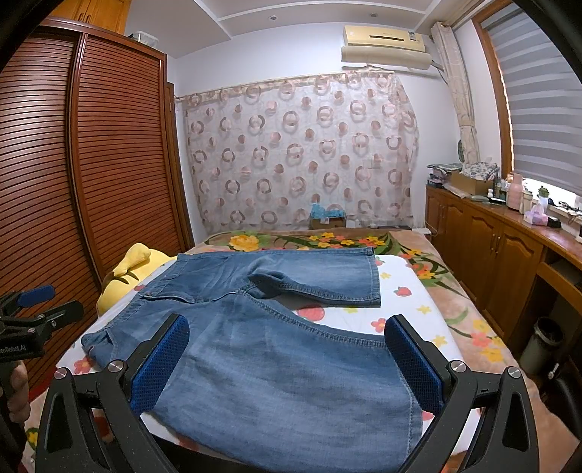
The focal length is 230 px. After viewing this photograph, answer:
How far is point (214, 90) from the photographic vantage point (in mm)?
1977

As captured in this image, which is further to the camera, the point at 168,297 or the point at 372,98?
the point at 372,98

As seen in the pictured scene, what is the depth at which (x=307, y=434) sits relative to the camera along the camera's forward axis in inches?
5.79

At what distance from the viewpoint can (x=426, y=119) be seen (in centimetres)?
182.1

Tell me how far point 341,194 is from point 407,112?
3.418ft

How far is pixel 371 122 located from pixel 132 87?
6.182 feet

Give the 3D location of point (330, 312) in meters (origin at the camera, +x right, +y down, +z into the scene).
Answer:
(0.058, 0.112, 0.338)

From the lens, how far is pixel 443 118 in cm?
177.6

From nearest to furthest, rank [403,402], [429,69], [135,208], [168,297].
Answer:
[403,402], [168,297], [135,208], [429,69]

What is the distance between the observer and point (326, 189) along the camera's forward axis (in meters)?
2.119

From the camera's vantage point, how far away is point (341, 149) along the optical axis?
2.023m

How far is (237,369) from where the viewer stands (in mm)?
217

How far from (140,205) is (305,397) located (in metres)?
1.193

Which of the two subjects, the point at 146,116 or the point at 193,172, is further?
the point at 193,172

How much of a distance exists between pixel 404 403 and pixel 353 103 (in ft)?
7.425

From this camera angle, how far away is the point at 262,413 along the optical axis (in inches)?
6.75

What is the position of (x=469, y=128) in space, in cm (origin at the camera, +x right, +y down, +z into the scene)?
(153.8, -96.2, 150.1)
